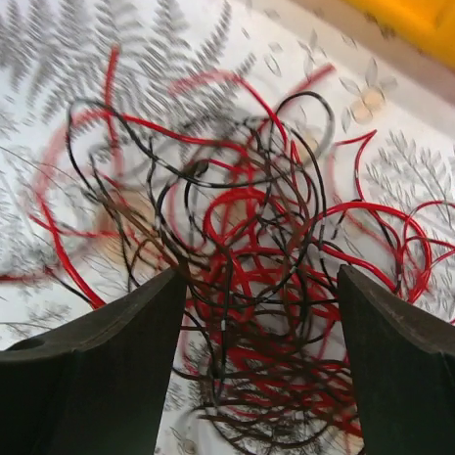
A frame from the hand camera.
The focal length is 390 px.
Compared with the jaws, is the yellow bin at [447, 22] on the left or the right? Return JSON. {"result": "right"}
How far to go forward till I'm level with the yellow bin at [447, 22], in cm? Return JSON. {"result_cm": 5.6}
